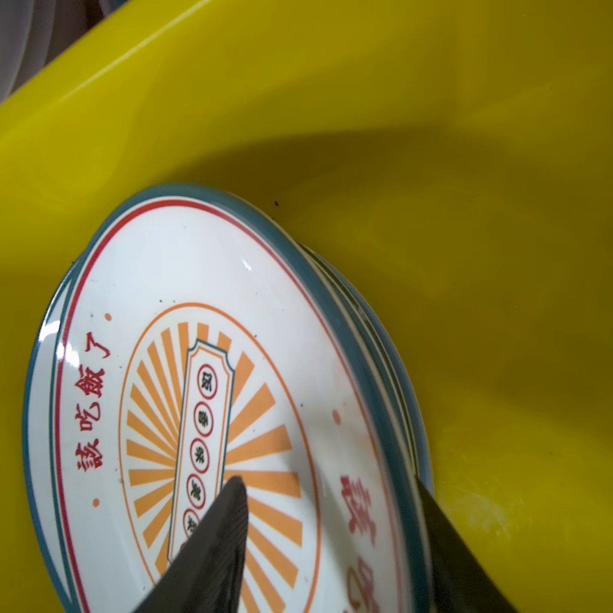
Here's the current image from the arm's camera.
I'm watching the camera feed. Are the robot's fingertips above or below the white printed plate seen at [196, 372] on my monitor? Below.
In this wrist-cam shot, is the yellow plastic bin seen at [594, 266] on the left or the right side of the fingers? Right.
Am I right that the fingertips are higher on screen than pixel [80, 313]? No.
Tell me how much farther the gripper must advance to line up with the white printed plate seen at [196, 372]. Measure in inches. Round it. 2 inches.
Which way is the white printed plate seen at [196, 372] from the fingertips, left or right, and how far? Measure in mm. 47 millimeters left.
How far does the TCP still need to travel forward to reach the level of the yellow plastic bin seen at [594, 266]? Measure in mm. 49 millimeters.
